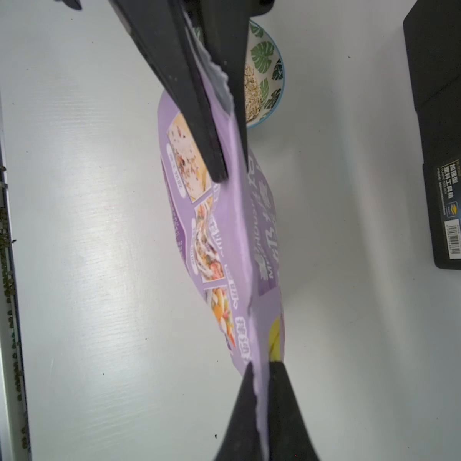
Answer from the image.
What's the left-right separation from the fingertips to the bowl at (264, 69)?
3 millimeters to the left
What's the approach-axis offset to the bowl from the fingertips?
A) 438 millimeters B) 726 millimeters C) 1204 millimeters D) 264 millimeters
D
